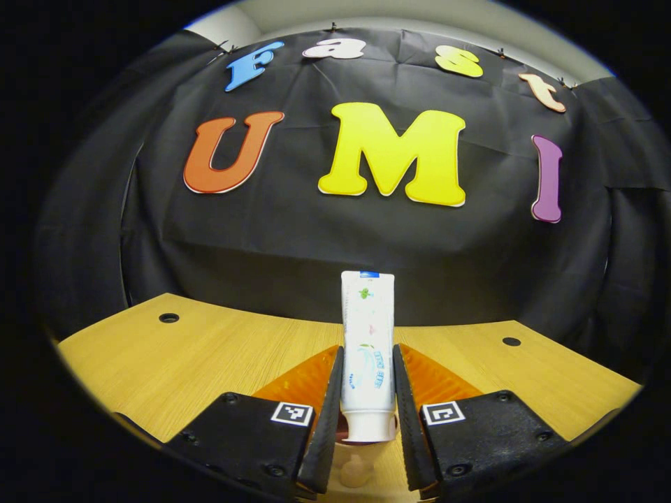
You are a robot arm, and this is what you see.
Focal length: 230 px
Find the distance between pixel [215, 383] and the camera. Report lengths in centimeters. Estimated at 22.6 centimeters.
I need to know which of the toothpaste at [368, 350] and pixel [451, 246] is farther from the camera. It's pixel [451, 246].
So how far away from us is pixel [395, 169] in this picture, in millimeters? The depth is 440 millimeters.
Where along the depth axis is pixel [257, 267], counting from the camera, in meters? Estimated at 0.480 meters.
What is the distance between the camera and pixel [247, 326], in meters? Around 0.421 meters.
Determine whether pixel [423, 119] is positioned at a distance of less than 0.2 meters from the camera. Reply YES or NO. NO
